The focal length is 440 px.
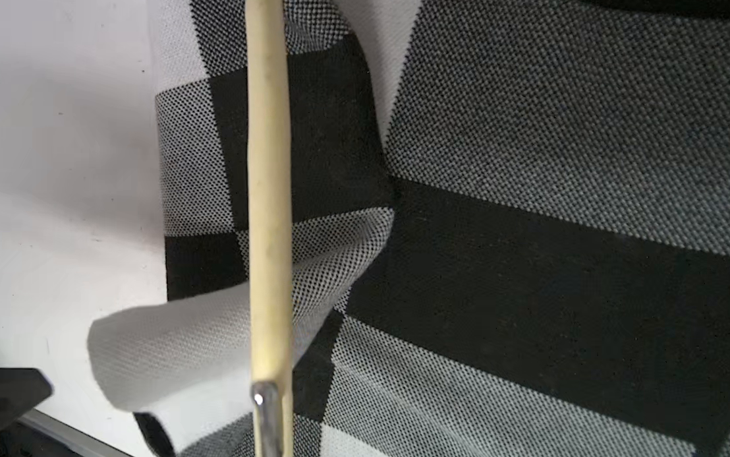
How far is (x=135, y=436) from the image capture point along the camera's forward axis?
297 mm

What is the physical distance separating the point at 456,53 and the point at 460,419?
16.1 centimetres

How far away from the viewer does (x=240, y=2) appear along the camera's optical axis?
209mm

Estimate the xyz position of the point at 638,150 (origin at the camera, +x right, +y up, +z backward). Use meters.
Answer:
(0.105, 0.027, -0.200)

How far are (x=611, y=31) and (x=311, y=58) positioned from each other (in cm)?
11.8

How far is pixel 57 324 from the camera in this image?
302mm

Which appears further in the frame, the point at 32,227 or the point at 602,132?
the point at 32,227

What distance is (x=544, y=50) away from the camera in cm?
20.2

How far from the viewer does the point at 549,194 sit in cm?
20.9

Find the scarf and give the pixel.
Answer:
[200, 352]

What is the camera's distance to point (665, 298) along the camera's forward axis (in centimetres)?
20.5

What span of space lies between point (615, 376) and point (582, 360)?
0.54 inches

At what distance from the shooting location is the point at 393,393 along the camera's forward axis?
0.235 m

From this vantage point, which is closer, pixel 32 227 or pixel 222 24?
pixel 222 24

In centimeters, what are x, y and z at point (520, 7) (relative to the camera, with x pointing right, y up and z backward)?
(6.1, 8.3, -20.2)

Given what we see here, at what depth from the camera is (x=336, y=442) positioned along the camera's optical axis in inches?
9.84

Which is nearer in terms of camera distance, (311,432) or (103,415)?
(311,432)

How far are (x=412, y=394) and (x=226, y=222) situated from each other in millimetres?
129
